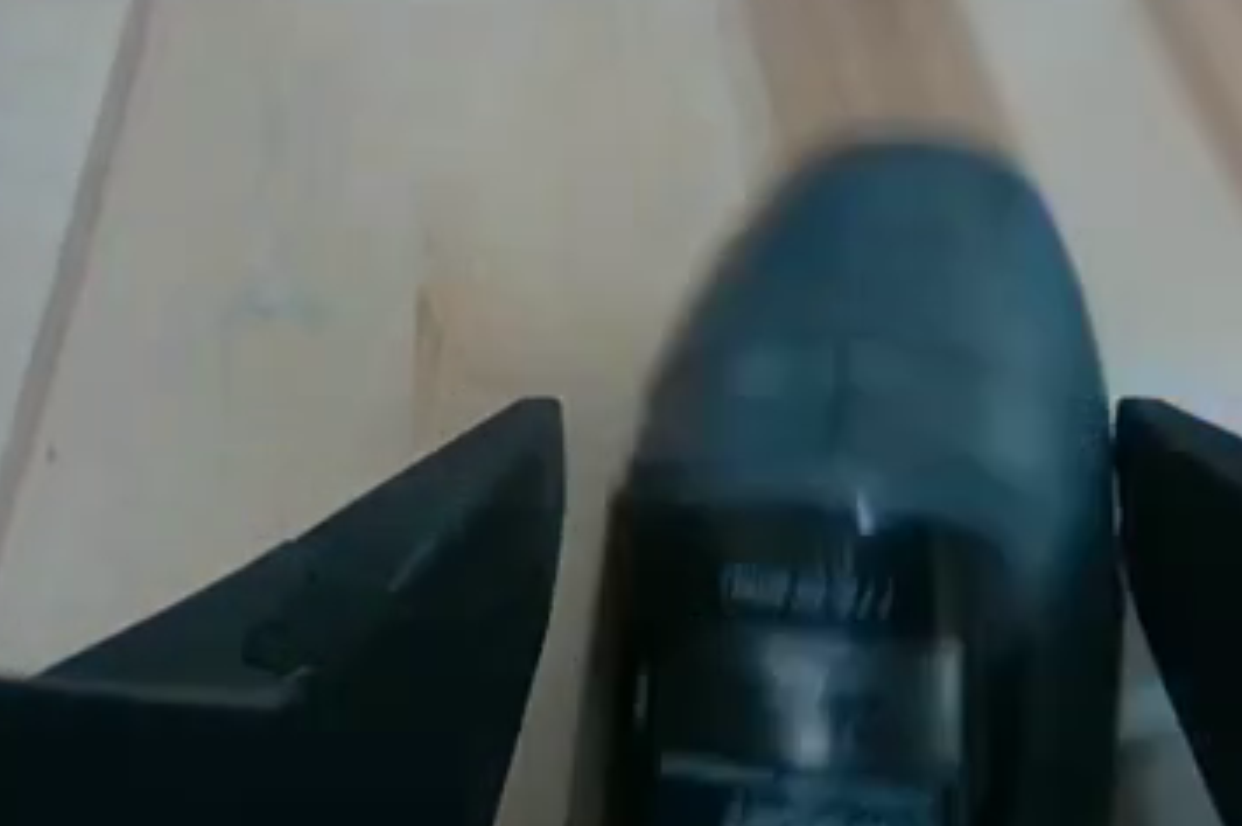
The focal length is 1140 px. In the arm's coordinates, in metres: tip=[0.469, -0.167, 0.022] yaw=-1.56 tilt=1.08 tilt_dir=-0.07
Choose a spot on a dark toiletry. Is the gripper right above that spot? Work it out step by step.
Dark toiletry: at (869, 400)
Spot straight below the gripper: (858, 451)
Error right in the image ≈ -0.002 m
Error up in the image ≈ -0.006 m, after correcting for the viewing angle (in raw pixels, the point is above the landing spot)
Image right, in the arm's axes = (cos(yaw), sin(yaw)) = (cos(-1.56), sin(-1.56)) = (0.011, -1.000)
Image up, in the arm's axes = (-sin(yaw), cos(yaw)) = (1.000, 0.011)
Move = error right · image right + error up · image up = -0.002 · (0.011, -1.000) + (-0.006) · (1.000, 0.011) = (-0.006, 0.002) m
Target = tip + move = (0.469, -0.167) + (-0.006, 0.002) = (0.463, -0.165) m
Length of the move = √((-0.006)² + 0.002²) = 0.006 m
Lined up (within 0.02 m)? 0.006 < 0.02, so yes
